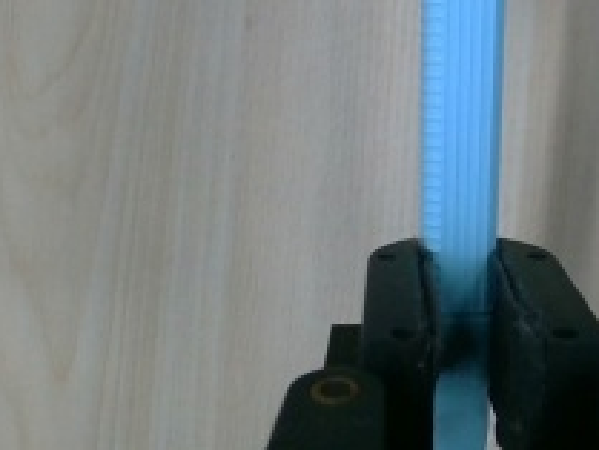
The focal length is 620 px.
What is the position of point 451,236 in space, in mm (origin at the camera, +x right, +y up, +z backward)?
(22, -2, -87)

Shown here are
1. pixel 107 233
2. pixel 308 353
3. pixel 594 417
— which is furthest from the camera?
pixel 107 233

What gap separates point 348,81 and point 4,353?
137 millimetres

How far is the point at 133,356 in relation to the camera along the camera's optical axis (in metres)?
0.20

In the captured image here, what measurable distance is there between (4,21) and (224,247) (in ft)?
0.33

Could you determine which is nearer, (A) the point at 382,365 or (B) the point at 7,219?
(A) the point at 382,365

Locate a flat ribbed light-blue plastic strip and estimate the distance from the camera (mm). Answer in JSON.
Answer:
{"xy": [462, 118], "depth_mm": 82}

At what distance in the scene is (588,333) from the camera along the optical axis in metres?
0.07

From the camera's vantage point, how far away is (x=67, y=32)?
0.667ft

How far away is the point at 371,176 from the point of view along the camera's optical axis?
0.555ft

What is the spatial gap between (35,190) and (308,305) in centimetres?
9.4

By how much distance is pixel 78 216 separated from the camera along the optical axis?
0.20 meters

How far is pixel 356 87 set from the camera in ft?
0.56

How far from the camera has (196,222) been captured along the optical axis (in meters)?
0.19

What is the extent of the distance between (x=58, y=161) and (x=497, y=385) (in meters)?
0.16

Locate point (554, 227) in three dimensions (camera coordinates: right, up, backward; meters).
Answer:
(0.065, -0.001, -0.151)

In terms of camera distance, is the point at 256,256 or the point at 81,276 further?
the point at 81,276

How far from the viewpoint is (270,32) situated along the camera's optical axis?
180mm
